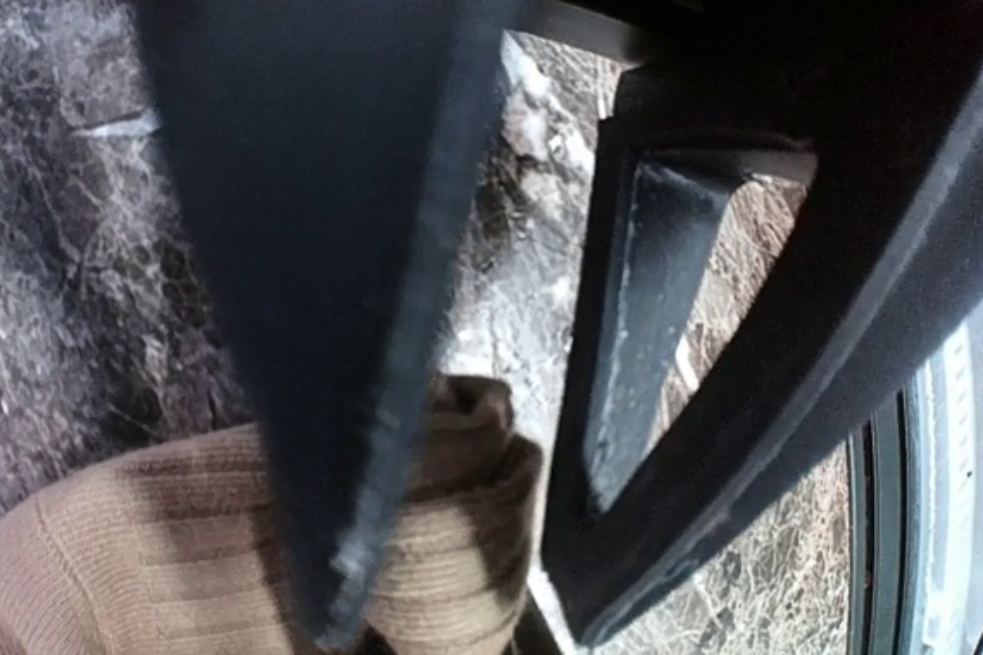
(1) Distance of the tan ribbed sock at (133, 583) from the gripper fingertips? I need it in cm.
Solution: Approx. 5.4 cm
